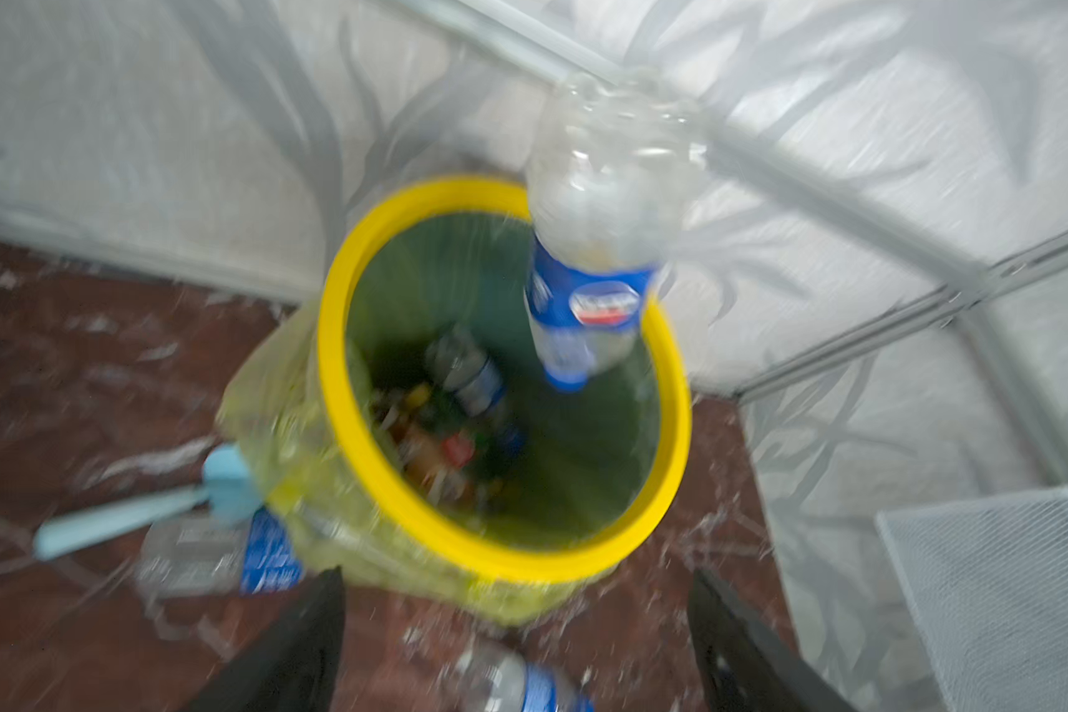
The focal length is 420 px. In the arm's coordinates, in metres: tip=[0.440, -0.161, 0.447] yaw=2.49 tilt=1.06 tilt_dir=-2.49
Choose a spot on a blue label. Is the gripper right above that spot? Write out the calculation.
Blue label: pixel (574, 299)
Where the gripper would land: (330, 617)
Error right in the image: about 0.079 m
Error up in the image: about 0.157 m
Image right, in the arm's axes = (cos(yaw), sin(yaw)) = (cos(2.49), sin(2.49)) = (-0.795, 0.606)
Image up, in the arm's axes = (-sin(yaw), cos(yaw)) = (-0.606, -0.795)
Move = error right * image right + error up * image up = 0.079 * (-0.795, 0.606) + 0.157 * (-0.606, -0.795) = (-0.158, -0.077) m
Goal = tip + move = (0.440, -0.161) + (-0.158, -0.077) = (0.282, -0.238) m
Length of the move = sqrt((-0.158)^2 + (-0.077)^2) = 0.176 m
Lined up (within 0.02 m)? 0.176 >= 0.02, so no
